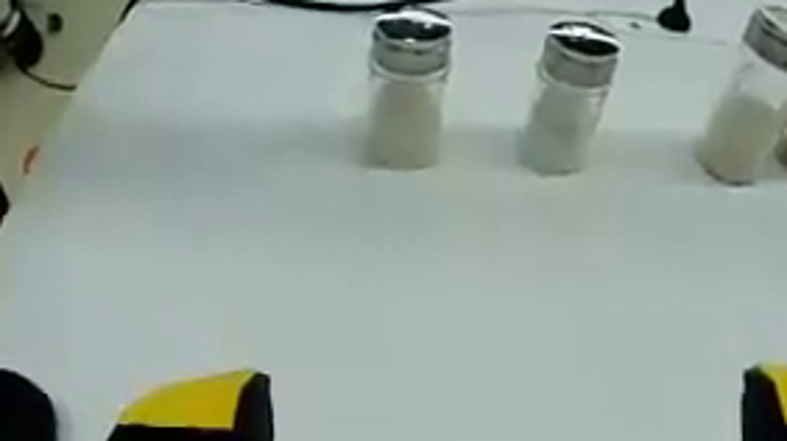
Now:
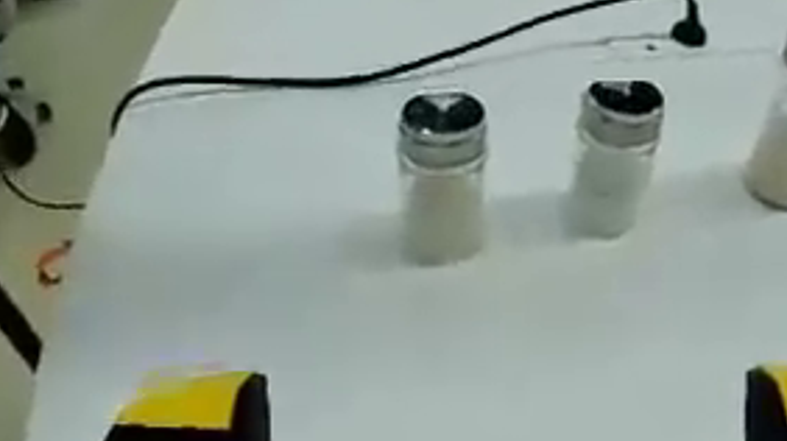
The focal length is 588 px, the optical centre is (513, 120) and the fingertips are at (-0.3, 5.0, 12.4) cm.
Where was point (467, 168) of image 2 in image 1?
[430, 78]
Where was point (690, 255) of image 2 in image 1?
[637, 206]
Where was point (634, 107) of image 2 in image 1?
[590, 49]
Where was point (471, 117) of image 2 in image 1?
[438, 32]
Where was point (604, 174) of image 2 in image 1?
[558, 112]
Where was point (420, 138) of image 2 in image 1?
[390, 43]
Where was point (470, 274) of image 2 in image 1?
[421, 182]
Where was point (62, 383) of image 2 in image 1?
[23, 246]
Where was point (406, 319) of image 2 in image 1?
[355, 215]
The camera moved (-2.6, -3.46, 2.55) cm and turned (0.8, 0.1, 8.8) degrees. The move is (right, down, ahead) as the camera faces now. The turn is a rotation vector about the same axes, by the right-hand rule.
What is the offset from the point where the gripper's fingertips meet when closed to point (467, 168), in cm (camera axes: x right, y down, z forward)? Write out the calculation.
Same point in image 1: (430, 78)
Lens distortion: small
With the camera's turn undone = (430, 78) rotated by (-0.8, -0.1, -8.8) degrees = (424, 99)
Shift in y = 99 - 168 = -69 px
Pixels from centre = 99 - 120 = -21 px
Depth = (focal length * move down - pixels from centre * move ahead) / shift = (588 * (-3.46) - (-21) * 2.55) / (-69) = (-2034.48 - (-53.55)) / (-69) = -1980.93 / (-69) = 28.7 cm
Right of the camera = (x - centre x) * depth / focal length = (467 - 513) * 28.7 / 588 = -2.2 cm
Down from the camera = (y - centre y) * depth / focal length = (168 - 120) * 28.7 / 588 = 2.3 cm
Offset = (right, down, depth) - fingertips = (-2.2, 2.3, 28.7) - (-0.3, 5.0, 12.4) = (-1.9, -2.7, 16.3) cm
Is that point where the fingertips would close? no
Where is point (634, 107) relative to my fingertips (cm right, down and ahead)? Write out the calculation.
Same point in image 1: (590, 49)
Lens distortion: small
With the camera's turn undone = (590, 49) rotated by (-0.8, -0.1, -8.8) degrees = (578, 46)
Shift in y = 46 - 107 = -61 px
Pixels from centre = 46 - 120 = -74 px
Depth = (focal length * move down - pixels from centre * move ahead) / shift = (588 * (-3.46) - (-74) * 2.55) / (-61) = (-2034.48 - (-188.7)) / (-61) = -1845.78 / (-61) = 30.3 cm
Right of the camera = (x - centre x) * depth / focal length = (634 - 513) * 30.3 / 588 = 6.2 cm
Down from the camera = (y - centre y) * depth / focal length = (107 - 120) * 30.3 / 588 = -0.7 cm
Offset = (right, down, depth) - fingertips = (6.2, -0.7, 30.3) - (-0.3, 5.0, 12.4) = (6.5, -5.7, 17.9) cm
Is that point where the fingertips would close? no
